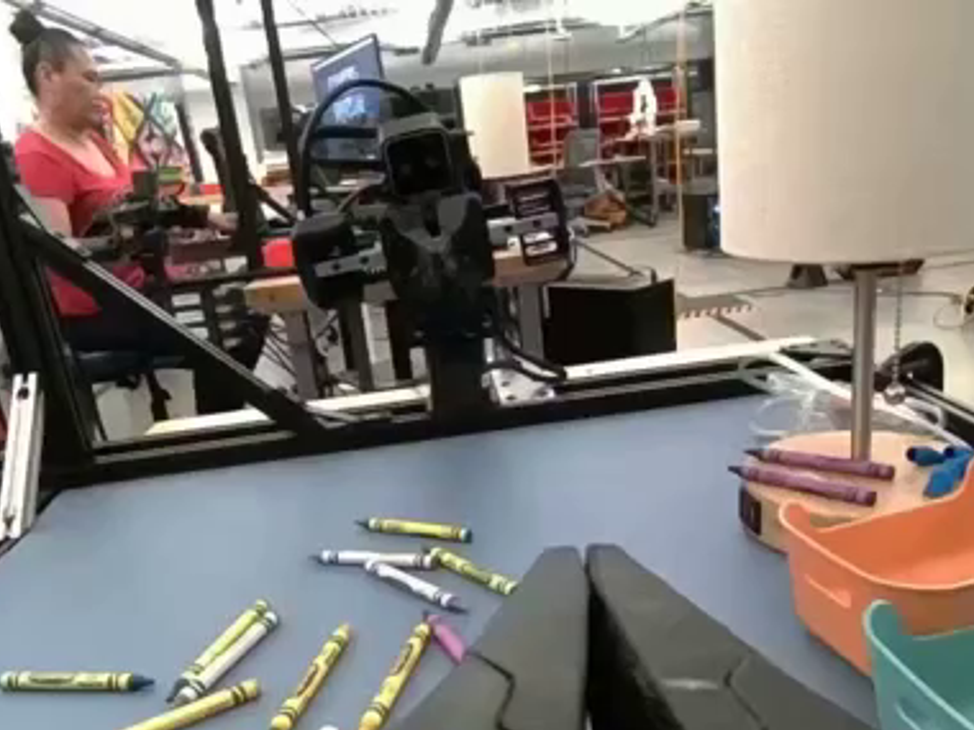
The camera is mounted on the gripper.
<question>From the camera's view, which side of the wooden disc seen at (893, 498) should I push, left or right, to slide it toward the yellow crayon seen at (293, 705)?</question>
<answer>Right</answer>
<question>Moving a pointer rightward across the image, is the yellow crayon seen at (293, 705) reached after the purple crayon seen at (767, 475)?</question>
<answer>No</answer>
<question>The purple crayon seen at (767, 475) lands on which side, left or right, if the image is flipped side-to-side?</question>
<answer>Left</answer>
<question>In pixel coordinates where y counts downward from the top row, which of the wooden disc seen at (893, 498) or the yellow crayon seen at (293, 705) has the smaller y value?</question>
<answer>The wooden disc</answer>
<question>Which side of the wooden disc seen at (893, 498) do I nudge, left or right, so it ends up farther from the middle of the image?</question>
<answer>Left</answer>
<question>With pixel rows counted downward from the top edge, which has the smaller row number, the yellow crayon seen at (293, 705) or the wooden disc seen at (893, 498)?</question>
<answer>The wooden disc</answer>
